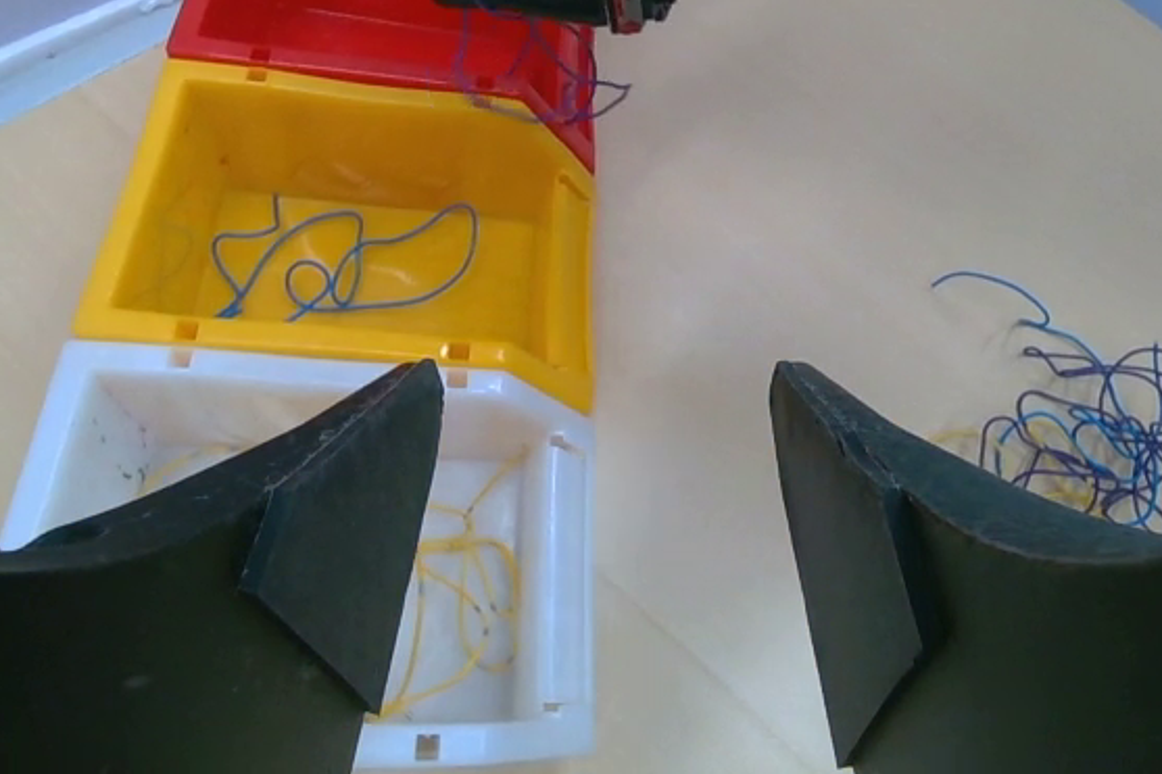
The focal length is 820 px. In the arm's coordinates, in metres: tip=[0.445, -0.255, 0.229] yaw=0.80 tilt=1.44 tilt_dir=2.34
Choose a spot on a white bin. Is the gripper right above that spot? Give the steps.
White bin: pixel (136, 416)
Going straight down, the gripper lands at: (519, 576)
Offset right in the image ≈ -0.137 m
Offset up in the image ≈ 0.045 m
Image right, in the arm's axes = (cos(yaw), sin(yaw)) = (cos(0.80), sin(0.80)) = (0.697, 0.717)
Image up, in the arm's axes = (-sin(yaw), cos(yaw)) = (-0.717, 0.697)
Move = offset right × image right + offset up × image up = -0.137 × (0.697, 0.717) + 0.045 × (-0.717, 0.697) = (-0.128, -0.067) m
Goal = tip + move = (0.445, -0.255) + (-0.128, -0.067) = (0.317, -0.322) m
Length of the move = √((-0.128)² + (-0.067)²) = 0.144 m
Lined up (within 0.02 m)? 0.144 ≥ 0.02, so no
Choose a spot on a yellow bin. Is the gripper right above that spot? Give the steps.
Yellow bin: pixel (265, 172)
Going straight down, the gripper lands at: (519, 576)
Offset right in the image ≈ -0.121 m
Offset up in the image ≈ 0.165 m
Image right, in the arm's axes = (cos(yaw), sin(yaw)) = (cos(0.80), sin(0.80)) = (0.697, 0.717)
Image up, in the arm's axes = (-sin(yaw), cos(yaw)) = (-0.717, 0.697)
Move = offset right × image right + offset up × image up = -0.121 × (0.697, 0.717) + 0.165 × (-0.717, 0.697) = (-0.203, 0.028) m
Goal = tip + move = (0.445, -0.255) + (-0.203, 0.028) = (0.242, -0.227) m
Length of the move = √((-0.203)² + 0.028²) = 0.205 m
Lined up (within 0.02 m)? 0.205 ≥ 0.02, so no
